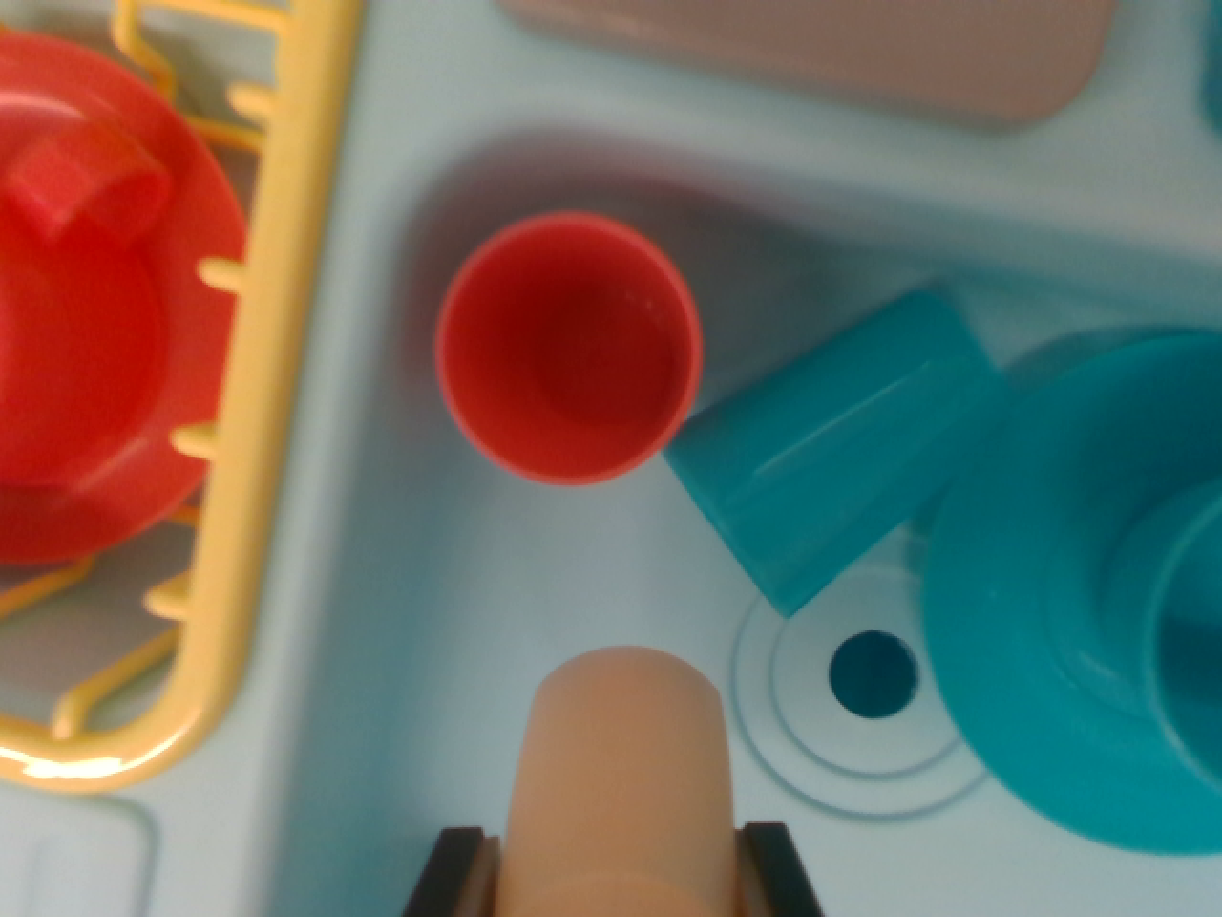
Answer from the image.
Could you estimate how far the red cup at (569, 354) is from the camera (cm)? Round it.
23 cm.
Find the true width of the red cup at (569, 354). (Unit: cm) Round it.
4 cm.
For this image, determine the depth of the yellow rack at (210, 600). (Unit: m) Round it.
0.17 m.
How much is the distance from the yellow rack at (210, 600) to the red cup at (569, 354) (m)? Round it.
0.09 m.
